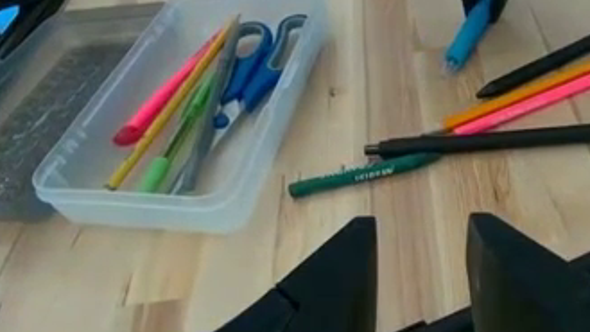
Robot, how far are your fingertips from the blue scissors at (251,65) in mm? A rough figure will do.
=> 328 millimetres
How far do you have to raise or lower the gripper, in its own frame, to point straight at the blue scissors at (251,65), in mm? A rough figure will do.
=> down: 34 millimetres
